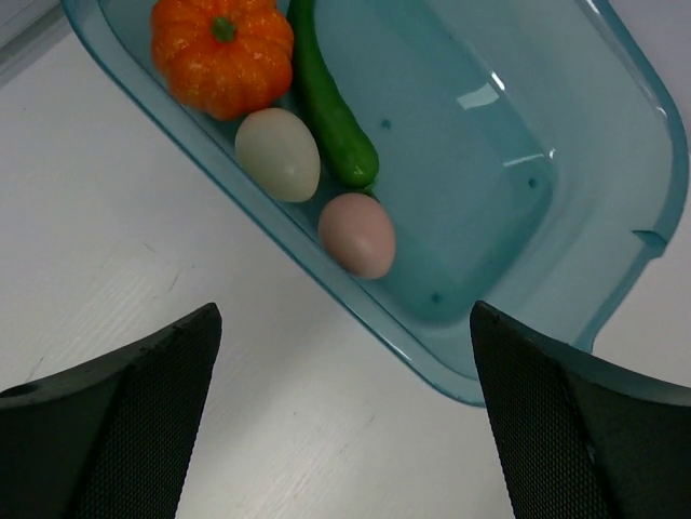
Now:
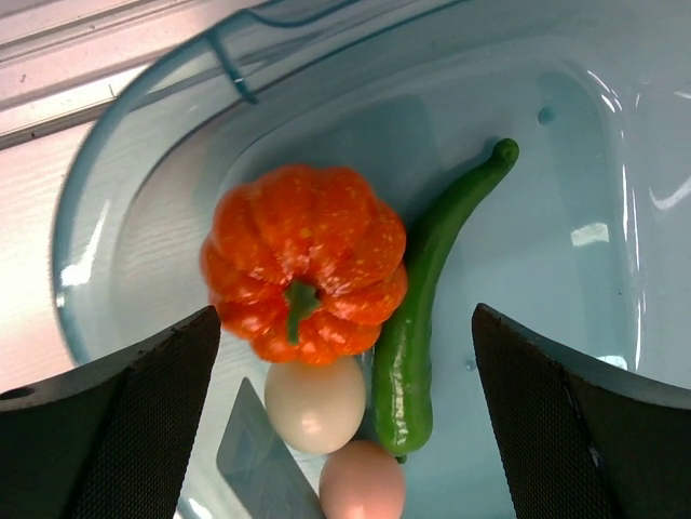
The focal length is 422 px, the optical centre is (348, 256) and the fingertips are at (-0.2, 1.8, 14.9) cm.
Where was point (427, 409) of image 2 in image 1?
[364, 139]
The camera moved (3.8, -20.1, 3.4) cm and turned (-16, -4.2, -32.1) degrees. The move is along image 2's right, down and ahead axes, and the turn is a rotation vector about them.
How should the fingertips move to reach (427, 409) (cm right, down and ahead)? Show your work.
Match in image 1: (364, 139)
Lens distortion: small
Without the rotation = (364, 139) rotated by (16, 4.2, 32.1) degrees = (501, 43)
Shift in y = 43 - 409 = -366 px
Pixels from centre = 43 - 256 = -213 px
Depth = (focal length × move down - pixels from centre × move ahead) / shift = (422 × (-20.1) - (-213) × 3.4) / (-366) = (-8482.2 - (-724.2)) / (-366) = -7758 / (-366) = 21.2 cm
Right of the camera = (x - centre x) × depth / focal length = (427 - 348) × 21.2 / 422 = 4.0 cm
Down from the camera = (y - centre y) × depth / focal length = (409 - 256) × 21.2 / 422 = 7.7 cm
Offset = (right, down, depth) - fingertips = (4.0, 7.7, 21.2) - (-0.2, 1.8, 14.9) = (4.2, 5.9, 6.3) cm
Between the fingers? no
